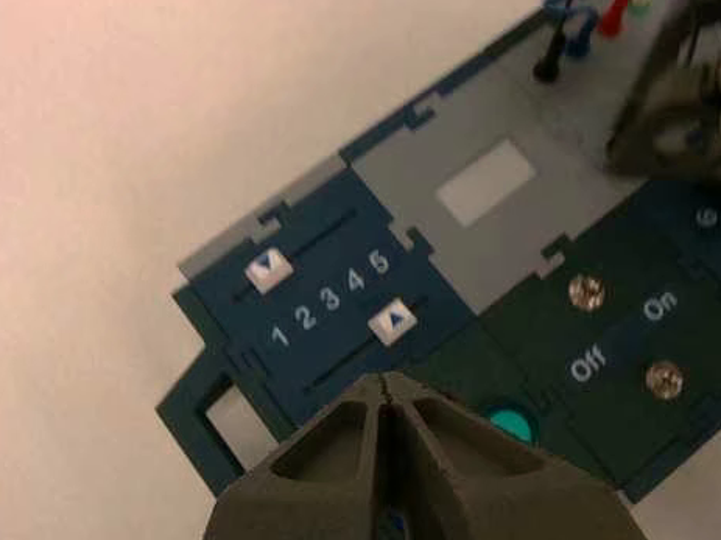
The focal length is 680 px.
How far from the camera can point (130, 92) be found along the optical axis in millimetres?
448

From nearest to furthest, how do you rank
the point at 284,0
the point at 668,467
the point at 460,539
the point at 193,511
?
1. the point at 460,539
2. the point at 668,467
3. the point at 193,511
4. the point at 284,0

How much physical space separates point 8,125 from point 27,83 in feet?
0.107

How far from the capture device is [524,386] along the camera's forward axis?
31.4 centimetres

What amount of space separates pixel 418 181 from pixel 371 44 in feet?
0.530

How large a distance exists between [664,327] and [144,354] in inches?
11.25

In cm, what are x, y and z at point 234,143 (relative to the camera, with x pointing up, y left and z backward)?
(8.2, 8.2, -43.9)

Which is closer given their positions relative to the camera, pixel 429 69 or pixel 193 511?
pixel 193 511

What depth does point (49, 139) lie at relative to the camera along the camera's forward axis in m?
0.439

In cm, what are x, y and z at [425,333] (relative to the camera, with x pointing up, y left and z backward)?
(-3.0, -3.1, -31.9)

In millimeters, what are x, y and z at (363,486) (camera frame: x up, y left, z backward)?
(-28, 0, -87)

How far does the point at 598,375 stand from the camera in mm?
316

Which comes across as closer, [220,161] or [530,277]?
[530,277]

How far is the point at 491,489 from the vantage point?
8.4 cm

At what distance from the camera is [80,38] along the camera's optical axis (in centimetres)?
45.9

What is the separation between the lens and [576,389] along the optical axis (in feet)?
1.030

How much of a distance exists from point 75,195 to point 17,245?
0.047m

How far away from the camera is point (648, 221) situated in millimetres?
337

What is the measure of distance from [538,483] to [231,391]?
297 millimetres

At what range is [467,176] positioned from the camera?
1.124 feet

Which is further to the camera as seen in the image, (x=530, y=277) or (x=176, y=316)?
(x=176, y=316)

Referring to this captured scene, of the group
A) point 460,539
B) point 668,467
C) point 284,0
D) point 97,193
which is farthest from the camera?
point 284,0

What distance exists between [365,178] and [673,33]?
0.150 m
